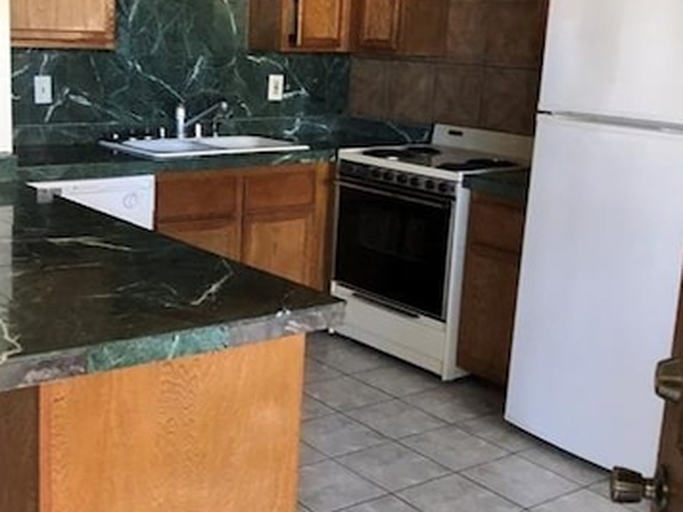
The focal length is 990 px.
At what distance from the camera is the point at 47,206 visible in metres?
2.98

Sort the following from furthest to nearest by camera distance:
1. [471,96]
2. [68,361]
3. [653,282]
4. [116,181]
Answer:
[471,96]
[116,181]
[653,282]
[68,361]

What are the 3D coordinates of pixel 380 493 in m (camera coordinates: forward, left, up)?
(3.30, -0.13, -0.79)

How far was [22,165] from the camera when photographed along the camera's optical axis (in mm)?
3685

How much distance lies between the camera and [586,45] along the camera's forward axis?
3.41 meters

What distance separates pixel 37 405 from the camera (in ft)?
5.72

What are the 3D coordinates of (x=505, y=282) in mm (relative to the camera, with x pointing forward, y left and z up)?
(4048, -652, -107)

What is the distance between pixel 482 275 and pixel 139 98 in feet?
5.94

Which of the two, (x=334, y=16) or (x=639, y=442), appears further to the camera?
(x=334, y=16)

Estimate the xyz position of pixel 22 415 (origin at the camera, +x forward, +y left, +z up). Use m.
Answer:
(1.80, 0.59, -0.30)

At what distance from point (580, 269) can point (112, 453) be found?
2.11 meters

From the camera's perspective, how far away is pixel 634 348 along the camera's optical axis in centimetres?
340

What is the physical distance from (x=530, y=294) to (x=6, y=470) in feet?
7.58

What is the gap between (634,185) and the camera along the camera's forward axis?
3.32m

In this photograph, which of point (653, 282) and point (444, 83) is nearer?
point (653, 282)

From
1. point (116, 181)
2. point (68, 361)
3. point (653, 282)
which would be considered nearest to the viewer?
point (68, 361)

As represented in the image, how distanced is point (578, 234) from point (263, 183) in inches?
60.4

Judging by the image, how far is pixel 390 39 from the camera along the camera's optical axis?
15.9 feet

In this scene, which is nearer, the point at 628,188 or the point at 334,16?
the point at 628,188

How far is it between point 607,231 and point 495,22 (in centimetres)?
153

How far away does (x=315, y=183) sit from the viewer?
4.69 meters

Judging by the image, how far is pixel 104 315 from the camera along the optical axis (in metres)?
1.87

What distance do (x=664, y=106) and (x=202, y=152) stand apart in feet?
6.43
